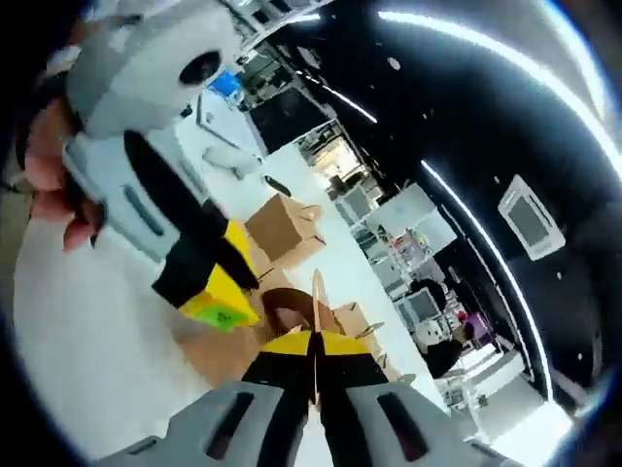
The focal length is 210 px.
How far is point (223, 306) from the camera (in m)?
0.090
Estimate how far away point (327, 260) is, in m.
0.507
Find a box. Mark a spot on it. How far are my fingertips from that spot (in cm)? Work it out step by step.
Where the fingertips would meet: at (332, 319), depth ≈ 12.8 cm
Box: at (282, 228), depth ≈ 29.4 cm
Ahead = object depth − fingertip depth = 29.4 − 12.8 = 16.6 cm
Right of the fingertips ≈ -5.9 cm
Down from the fingertips ≈ -6.6 cm
Total distance = √(ahead² + right² + down²) = √(16.6² + (-5.9)² + (-6.6)²) = 18.8 cm
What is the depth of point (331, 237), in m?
0.648
